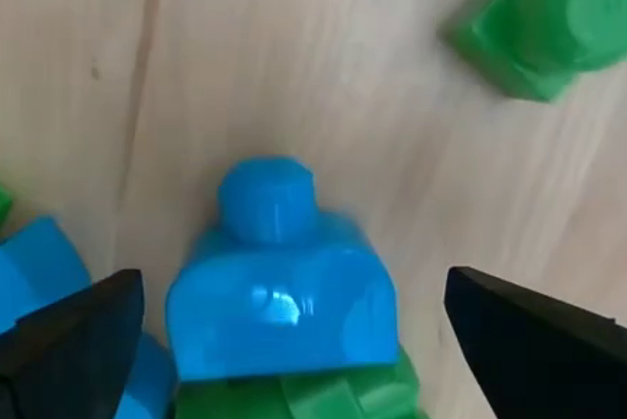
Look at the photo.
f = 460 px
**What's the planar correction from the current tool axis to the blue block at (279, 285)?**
5mm to the left; 1mm up.

